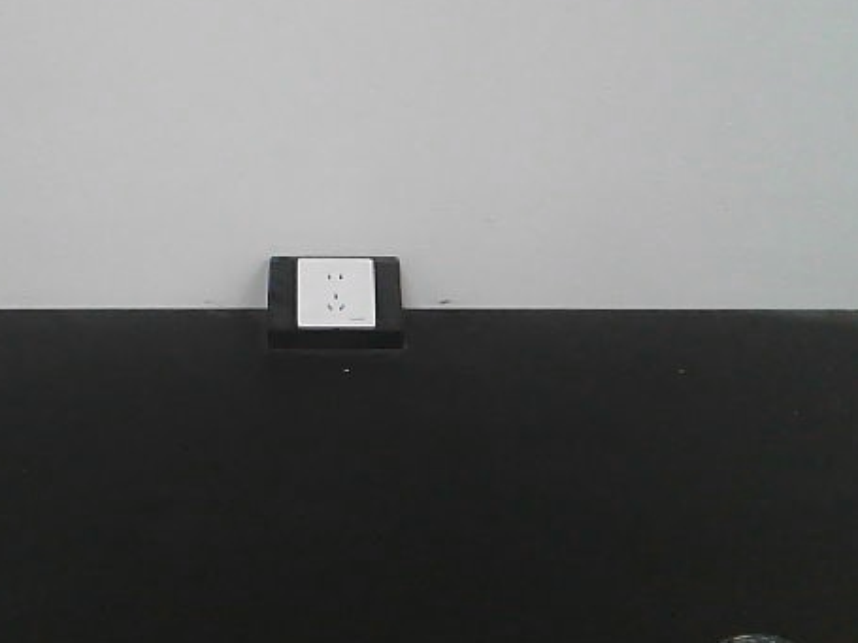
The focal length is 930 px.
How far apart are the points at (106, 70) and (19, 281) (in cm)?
27.4
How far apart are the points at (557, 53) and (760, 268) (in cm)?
36.4
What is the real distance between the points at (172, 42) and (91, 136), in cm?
13.6
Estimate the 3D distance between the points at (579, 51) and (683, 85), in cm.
12.1
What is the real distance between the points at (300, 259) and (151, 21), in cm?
30.3
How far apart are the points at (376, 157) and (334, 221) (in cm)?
8.7
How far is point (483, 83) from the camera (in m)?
0.97
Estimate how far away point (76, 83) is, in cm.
96.4
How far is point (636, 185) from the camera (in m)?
1.02
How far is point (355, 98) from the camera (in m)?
0.98
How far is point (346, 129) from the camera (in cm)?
99.0
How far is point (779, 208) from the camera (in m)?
1.04
